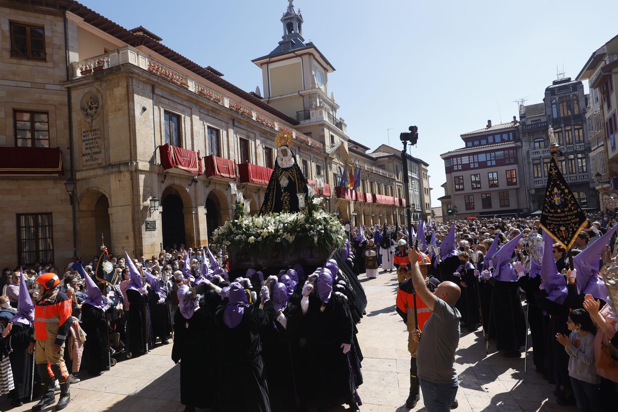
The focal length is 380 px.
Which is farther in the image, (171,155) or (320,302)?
(171,155)

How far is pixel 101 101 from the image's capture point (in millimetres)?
16609

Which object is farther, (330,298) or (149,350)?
(149,350)

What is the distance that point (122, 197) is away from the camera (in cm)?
1597

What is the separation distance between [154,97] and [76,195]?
5638 mm

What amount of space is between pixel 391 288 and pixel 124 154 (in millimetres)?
12095

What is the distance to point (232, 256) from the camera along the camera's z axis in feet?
25.8

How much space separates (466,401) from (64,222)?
57.9 feet

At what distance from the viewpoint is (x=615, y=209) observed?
846 inches

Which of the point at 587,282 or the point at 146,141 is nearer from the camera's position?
the point at 587,282

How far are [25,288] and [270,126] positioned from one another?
21821 millimetres

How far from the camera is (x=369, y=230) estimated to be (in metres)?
25.8

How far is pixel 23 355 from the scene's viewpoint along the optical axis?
5809 mm

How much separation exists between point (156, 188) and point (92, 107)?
181 inches

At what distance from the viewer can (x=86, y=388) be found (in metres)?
6.15

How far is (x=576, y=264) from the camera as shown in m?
4.59

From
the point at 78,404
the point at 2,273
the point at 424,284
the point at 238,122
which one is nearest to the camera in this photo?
the point at 424,284

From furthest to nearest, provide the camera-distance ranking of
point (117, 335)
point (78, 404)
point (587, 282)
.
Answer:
point (117, 335)
point (78, 404)
point (587, 282)

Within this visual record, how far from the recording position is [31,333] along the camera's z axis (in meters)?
5.80

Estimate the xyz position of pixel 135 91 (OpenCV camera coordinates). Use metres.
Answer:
(-7.37, -4.85, 16.17)

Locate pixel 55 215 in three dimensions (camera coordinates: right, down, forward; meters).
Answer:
(-11.15, 0.42, 16.72)

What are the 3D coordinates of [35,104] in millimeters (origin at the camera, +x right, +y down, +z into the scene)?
(-11907, -4442, 16547)

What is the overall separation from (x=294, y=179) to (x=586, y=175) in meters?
47.8
